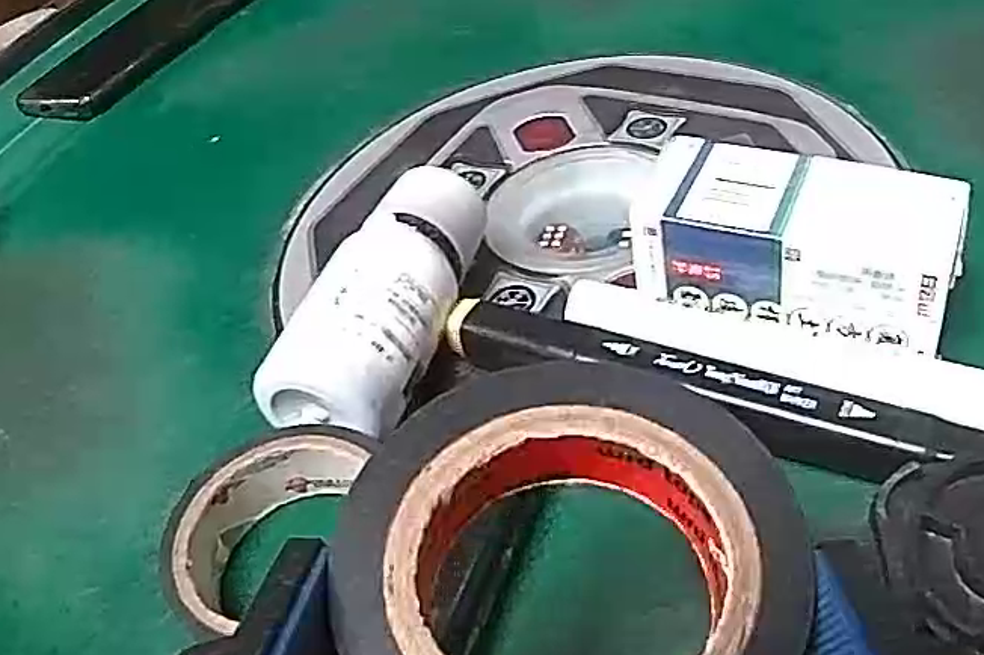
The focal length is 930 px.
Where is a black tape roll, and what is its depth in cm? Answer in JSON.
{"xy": [648, 438], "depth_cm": 12.4}
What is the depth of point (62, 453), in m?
0.233
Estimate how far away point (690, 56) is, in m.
0.343
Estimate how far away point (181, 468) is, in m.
0.224
